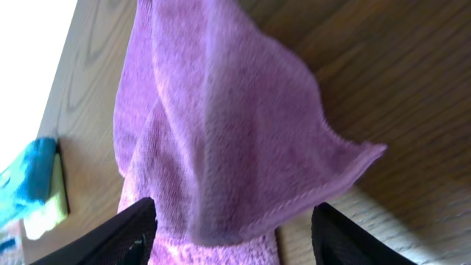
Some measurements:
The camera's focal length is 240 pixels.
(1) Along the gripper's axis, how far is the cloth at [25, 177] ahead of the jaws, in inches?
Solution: About 9.2 inches
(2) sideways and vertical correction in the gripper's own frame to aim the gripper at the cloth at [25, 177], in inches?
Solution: 12.9 inches to the left, 5.8 inches down
